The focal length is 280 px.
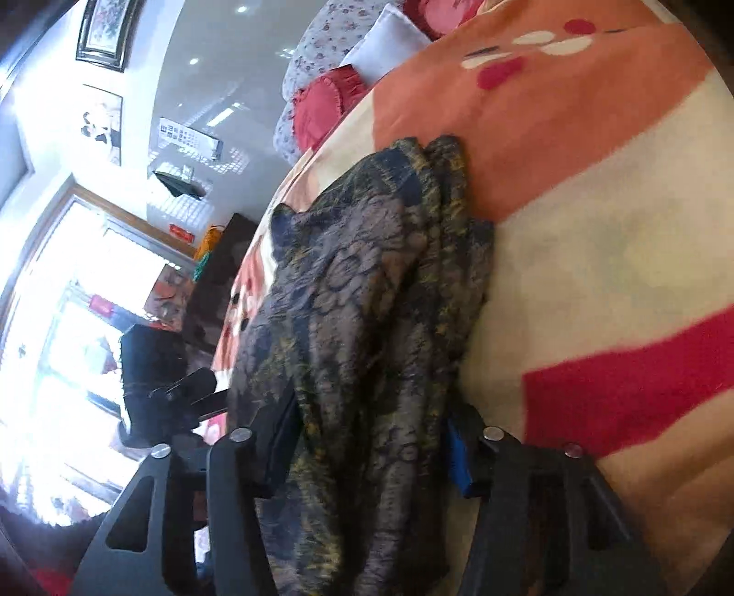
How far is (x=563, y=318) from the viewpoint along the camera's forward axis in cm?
7.6

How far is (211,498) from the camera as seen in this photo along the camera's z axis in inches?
1.87

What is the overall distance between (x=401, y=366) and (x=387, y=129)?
19.2 centimetres

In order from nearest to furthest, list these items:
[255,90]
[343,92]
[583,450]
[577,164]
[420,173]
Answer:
[583,450]
[577,164]
[420,173]
[343,92]
[255,90]

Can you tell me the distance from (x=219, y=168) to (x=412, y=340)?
76.41 inches

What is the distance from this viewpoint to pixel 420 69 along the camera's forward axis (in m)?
0.176

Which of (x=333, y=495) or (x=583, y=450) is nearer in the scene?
(x=583, y=450)

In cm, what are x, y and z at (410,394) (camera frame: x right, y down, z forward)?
(1.4, 2.8, 8.9)

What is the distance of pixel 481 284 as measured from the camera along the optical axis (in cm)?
10.6

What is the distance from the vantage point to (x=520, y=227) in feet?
0.325

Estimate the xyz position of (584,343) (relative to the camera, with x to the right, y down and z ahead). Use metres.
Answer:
(0.067, 0.011, 0.068)

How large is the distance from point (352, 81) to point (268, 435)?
778 millimetres

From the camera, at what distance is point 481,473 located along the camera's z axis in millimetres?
61

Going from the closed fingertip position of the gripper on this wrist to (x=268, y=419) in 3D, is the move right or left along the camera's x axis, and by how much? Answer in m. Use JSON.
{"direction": "left", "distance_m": 0.033}

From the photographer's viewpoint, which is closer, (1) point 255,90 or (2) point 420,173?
(2) point 420,173

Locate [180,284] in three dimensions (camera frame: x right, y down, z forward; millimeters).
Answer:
(-1582, -208, 2010)

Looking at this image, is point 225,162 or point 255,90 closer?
point 255,90

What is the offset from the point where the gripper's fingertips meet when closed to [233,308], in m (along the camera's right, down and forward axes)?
(-0.306, -0.038, 0.464)

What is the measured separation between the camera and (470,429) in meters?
0.077

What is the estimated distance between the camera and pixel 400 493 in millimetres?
76

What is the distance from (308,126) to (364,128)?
0.646 meters

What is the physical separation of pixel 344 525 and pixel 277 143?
124.7 centimetres

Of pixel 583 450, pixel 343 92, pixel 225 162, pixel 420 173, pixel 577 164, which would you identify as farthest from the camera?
pixel 225 162

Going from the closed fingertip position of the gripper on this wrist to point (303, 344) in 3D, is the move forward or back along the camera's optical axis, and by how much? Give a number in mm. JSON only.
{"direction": "back", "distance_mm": 29}

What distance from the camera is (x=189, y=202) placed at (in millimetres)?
1807

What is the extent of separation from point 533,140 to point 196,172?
2106mm

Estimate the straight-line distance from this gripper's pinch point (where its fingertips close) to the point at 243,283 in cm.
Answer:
53.1
